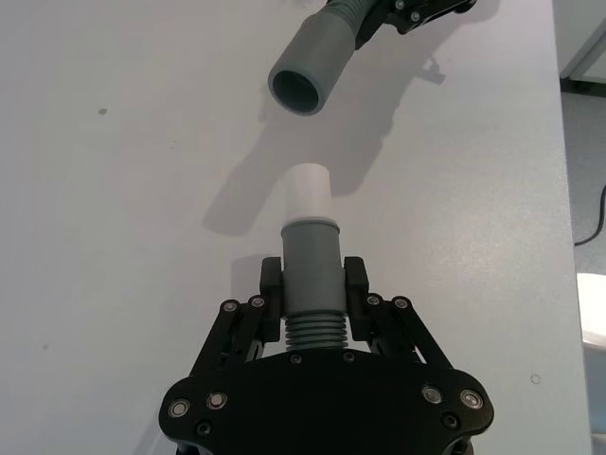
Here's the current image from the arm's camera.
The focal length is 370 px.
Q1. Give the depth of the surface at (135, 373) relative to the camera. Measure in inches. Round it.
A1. 8 in.

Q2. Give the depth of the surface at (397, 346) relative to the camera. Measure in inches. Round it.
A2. 5 in.

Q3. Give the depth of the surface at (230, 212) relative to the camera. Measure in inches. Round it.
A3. 10 in.

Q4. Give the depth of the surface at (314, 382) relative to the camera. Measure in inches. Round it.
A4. 4 in.

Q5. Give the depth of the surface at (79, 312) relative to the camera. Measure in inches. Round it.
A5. 8 in.

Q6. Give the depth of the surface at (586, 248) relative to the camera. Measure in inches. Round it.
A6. 45 in.

